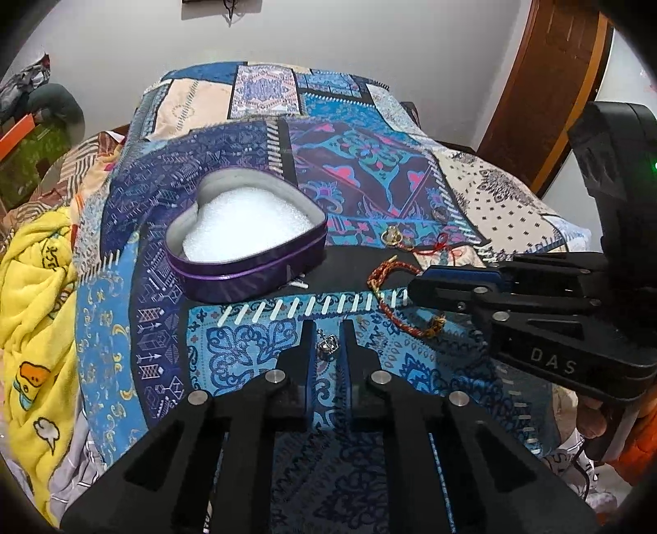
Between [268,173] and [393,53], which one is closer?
[268,173]

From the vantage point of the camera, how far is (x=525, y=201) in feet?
0.843

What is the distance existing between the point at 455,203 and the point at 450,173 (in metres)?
0.053

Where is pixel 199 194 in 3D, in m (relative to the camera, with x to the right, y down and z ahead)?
(-0.090, -0.049, 0.154)

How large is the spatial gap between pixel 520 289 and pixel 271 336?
145 millimetres

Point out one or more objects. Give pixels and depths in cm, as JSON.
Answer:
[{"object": "patchwork bedspread", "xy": [361, 172], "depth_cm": 24.6}, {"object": "small silver charm", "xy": [327, 343], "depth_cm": 13.3}]

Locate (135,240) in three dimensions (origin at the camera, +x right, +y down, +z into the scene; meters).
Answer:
(-0.153, -0.019, 0.155)

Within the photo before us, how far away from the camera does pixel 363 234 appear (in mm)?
204

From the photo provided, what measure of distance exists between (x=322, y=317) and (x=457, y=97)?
2.088m

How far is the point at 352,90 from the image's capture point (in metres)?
0.610

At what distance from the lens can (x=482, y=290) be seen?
0.101 m

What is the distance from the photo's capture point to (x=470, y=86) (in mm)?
1354

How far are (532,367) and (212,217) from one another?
0.613ft

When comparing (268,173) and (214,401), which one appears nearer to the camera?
(214,401)

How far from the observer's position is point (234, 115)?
0.447 meters

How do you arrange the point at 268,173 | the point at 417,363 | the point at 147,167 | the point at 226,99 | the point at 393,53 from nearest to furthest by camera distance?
the point at 417,363, the point at 268,173, the point at 147,167, the point at 226,99, the point at 393,53

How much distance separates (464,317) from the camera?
16.0 cm

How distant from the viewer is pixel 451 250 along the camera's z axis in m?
0.220
